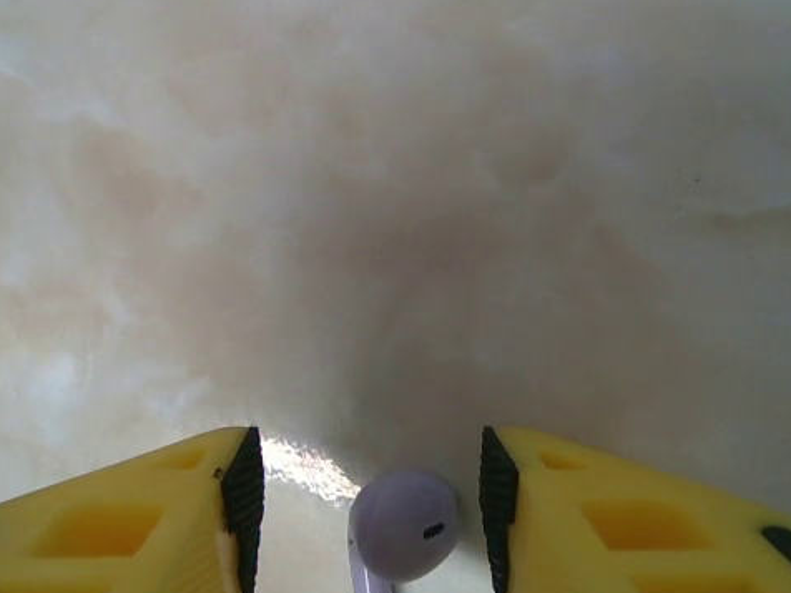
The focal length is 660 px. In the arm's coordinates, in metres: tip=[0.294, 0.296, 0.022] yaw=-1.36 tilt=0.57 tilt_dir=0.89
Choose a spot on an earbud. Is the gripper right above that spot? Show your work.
Earbud: pixel (404, 514)
Spot straight below the gripper: (401, 431)
Gap right in the picture: about 0.003 m
Gap up in the picture: about -0.010 m
Picture right, in the arm's axes = (cos(yaw), sin(yaw)) = (cos(-1.36), sin(-1.36)) = (0.209, -0.978)
Picture up, in the arm's axes = (-sin(yaw), cos(yaw)) = (0.978, 0.209)
Move = gap right * picture right + gap up * picture up = 0.003 * (0.209, -0.978) + (-0.010) * (0.978, 0.209) = (-0.009, -0.005) m
Goal = tip + move = (0.294, 0.296) + (-0.009, -0.005) = (0.285, 0.291) m
Distance to move = sqrt((-0.009)^2 + (-0.005)^2) = 0.010 m
Lined up (within 0.02 m)? 0.010 < 0.02, so yes
